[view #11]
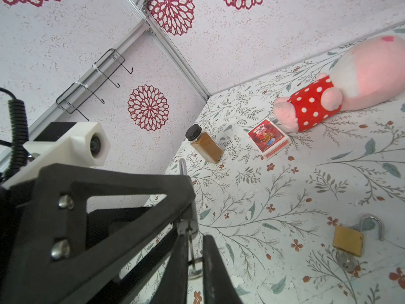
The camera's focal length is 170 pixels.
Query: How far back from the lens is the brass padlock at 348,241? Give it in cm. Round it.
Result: Approx. 20 cm
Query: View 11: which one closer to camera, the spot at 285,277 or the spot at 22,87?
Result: The spot at 285,277
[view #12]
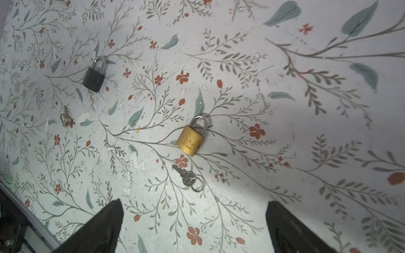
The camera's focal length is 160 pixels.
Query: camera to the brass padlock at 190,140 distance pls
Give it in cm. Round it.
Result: Approx. 17 cm
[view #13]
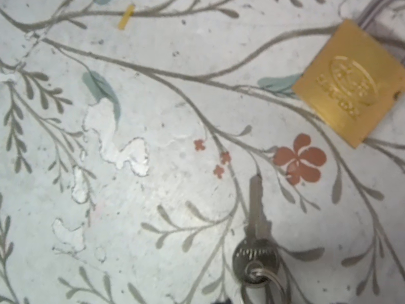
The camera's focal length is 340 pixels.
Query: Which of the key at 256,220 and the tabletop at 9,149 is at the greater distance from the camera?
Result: The tabletop
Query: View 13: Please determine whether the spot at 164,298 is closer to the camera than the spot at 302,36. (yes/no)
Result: No
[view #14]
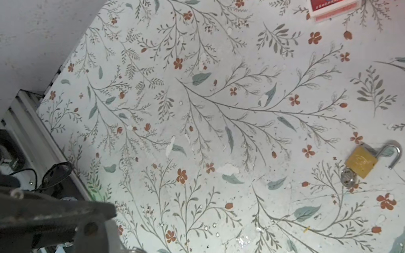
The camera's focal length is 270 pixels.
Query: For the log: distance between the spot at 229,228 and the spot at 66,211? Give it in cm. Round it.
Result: Approx. 25 cm
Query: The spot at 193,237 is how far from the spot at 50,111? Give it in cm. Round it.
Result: Approx. 38 cm
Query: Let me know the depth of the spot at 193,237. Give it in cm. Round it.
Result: Approx. 36 cm
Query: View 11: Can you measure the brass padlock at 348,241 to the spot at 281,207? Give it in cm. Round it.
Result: Approx. 9 cm
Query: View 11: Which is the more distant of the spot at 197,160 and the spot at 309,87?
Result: The spot at 197,160
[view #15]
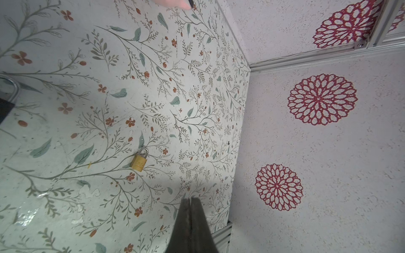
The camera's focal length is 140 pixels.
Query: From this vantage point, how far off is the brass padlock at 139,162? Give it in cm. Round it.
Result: Approx. 27 cm
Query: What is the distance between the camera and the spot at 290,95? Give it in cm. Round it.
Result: Approx. 64 cm
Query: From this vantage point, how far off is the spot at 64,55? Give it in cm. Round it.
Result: Approx. 19 cm
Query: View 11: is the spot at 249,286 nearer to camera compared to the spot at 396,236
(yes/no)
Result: No
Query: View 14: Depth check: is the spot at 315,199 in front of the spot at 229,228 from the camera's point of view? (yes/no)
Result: Yes
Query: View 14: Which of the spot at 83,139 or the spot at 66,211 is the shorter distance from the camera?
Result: The spot at 66,211
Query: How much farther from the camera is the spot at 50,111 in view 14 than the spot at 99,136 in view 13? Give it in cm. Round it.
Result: 43 cm
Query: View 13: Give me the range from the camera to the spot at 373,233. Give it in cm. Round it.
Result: Approx. 9 cm
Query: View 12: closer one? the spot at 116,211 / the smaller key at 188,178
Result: The spot at 116,211
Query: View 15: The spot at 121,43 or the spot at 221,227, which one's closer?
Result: The spot at 121,43
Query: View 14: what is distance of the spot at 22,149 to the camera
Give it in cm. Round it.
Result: Approx. 58 cm
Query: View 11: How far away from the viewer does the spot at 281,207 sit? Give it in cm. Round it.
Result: Approx. 28 cm
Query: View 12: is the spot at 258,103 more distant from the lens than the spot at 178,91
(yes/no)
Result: No
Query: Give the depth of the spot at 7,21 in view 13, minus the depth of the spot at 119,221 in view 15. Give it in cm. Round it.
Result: -11 cm
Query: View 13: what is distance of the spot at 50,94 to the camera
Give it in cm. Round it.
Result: Approx. 14 cm
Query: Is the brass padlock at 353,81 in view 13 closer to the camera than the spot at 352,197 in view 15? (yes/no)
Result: Yes
